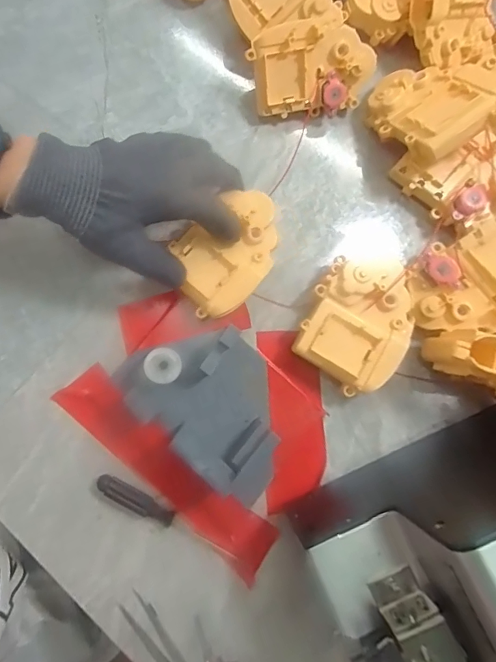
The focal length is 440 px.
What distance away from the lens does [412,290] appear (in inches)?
13.98

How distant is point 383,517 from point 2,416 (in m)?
0.273

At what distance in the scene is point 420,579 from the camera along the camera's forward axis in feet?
0.933

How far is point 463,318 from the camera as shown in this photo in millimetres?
348

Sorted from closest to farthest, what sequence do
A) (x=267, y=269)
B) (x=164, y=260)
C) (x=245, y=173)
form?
(x=164, y=260), (x=267, y=269), (x=245, y=173)

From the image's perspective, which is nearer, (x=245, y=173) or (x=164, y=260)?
(x=164, y=260)

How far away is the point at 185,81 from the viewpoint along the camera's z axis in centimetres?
37.3

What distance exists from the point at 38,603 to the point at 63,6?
53.2 centimetres

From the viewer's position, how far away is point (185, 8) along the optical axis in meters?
0.380

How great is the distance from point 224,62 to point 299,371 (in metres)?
0.283

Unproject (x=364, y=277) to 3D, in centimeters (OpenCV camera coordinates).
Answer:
(8.3, -4.2, 33.6)

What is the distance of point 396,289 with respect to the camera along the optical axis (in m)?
0.343

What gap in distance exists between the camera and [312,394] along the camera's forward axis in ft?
1.183

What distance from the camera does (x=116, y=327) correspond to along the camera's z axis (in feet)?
1.141

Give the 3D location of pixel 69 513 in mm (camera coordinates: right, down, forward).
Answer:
(-135, 133, 339)

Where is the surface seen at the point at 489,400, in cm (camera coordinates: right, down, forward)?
(18.0, 4.7, 37.8)

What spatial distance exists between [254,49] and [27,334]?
11.62 inches

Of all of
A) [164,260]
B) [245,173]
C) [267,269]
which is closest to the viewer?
[164,260]

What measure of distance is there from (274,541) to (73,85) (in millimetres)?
411

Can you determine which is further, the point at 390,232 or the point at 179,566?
the point at 390,232

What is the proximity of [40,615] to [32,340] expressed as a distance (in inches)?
8.87

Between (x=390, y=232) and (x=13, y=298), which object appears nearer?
(x=13, y=298)

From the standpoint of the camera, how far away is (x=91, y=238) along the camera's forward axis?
0.271 m
